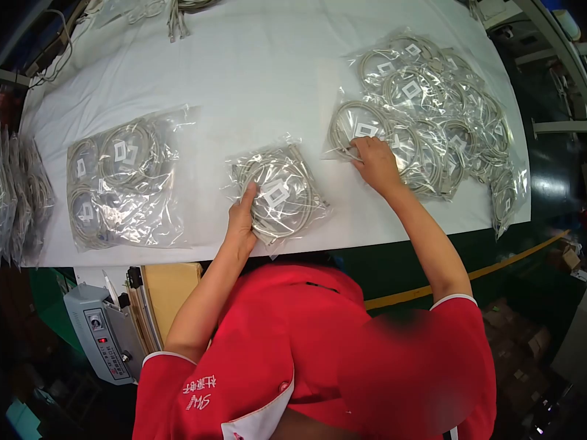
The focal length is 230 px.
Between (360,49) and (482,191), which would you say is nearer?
(360,49)

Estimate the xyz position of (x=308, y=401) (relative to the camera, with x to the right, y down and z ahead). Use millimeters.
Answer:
(11, 142, 135)

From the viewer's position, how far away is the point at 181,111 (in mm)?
378

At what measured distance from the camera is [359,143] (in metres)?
0.392

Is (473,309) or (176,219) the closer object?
(473,309)

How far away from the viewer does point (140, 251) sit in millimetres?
426

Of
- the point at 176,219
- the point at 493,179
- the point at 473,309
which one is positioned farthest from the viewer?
the point at 493,179

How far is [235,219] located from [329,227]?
0.203 meters

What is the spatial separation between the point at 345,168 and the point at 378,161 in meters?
0.093

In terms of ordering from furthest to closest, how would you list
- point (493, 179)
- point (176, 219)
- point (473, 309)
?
point (493, 179)
point (176, 219)
point (473, 309)

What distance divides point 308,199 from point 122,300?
47.8 cm

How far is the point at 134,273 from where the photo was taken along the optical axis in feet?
1.476

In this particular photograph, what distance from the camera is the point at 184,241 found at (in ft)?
1.266

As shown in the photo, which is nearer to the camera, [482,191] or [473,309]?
[473,309]

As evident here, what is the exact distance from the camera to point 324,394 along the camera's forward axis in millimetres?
139

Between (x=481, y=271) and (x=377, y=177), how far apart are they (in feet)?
4.371

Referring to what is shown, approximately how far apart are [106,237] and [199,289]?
292 mm

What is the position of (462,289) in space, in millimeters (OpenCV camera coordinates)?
(256, 103, 260)

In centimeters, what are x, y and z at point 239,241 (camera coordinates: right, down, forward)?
(-9.0, 3.5, 36.7)

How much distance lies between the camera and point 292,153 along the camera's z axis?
1.334ft

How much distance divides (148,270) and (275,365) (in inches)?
19.11

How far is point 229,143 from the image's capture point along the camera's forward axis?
0.429 metres

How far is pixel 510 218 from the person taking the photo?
0.509 meters
